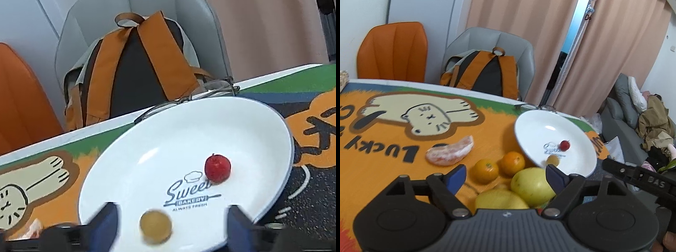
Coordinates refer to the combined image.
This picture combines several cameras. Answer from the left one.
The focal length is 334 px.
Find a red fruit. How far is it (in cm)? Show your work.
Position in the image: (217, 167)
Endpoints: (217, 154), (217, 184)
Size in pixels = 184 - 154 = 30 px
Actual size: about 2.8 cm
Depth = focal length * actual size / size in pixels = 334 * 2.8 / 30 = 31.2 cm
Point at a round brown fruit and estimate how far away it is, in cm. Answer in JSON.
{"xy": [156, 225], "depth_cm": 26.7}
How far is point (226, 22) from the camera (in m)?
1.441
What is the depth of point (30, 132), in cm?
108.3
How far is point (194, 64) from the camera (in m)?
0.694
